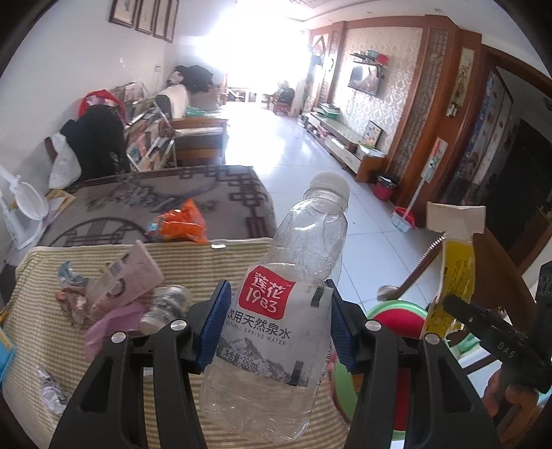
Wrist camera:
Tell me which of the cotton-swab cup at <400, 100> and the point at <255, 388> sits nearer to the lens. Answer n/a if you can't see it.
n/a
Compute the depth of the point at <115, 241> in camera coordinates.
385 millimeters
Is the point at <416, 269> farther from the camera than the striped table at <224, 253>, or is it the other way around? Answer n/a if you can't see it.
The point at <416, 269>
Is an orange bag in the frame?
Yes
